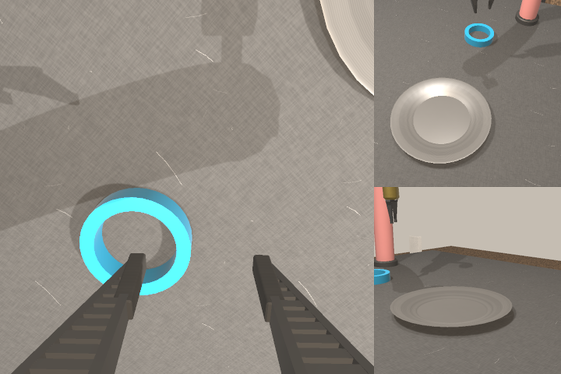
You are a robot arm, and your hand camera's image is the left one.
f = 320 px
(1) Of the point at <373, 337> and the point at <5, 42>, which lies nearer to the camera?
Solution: point at <5, 42>
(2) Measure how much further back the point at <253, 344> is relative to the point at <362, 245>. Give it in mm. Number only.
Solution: 49
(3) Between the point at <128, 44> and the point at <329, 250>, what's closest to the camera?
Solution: point at <128, 44>
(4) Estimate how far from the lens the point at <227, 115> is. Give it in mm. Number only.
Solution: 267
